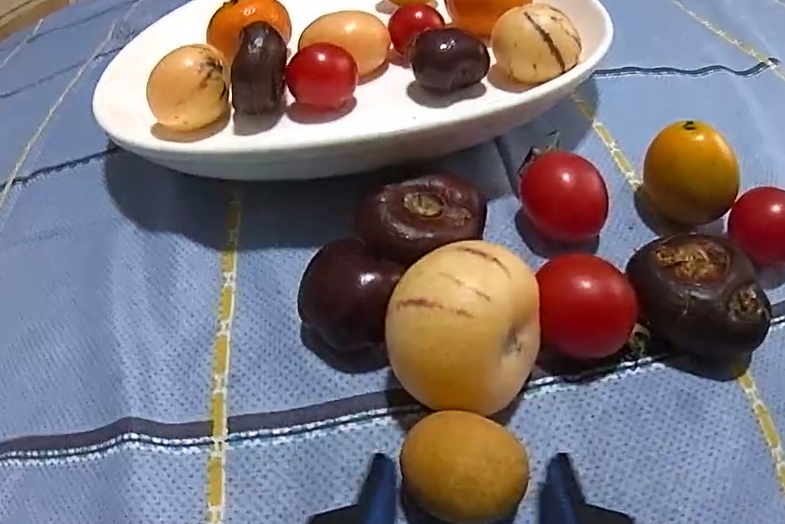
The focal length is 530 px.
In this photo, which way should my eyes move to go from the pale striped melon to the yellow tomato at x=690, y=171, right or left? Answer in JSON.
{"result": "right"}
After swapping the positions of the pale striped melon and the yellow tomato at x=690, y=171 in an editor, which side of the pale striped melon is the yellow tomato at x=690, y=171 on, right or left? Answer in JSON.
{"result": "left"}
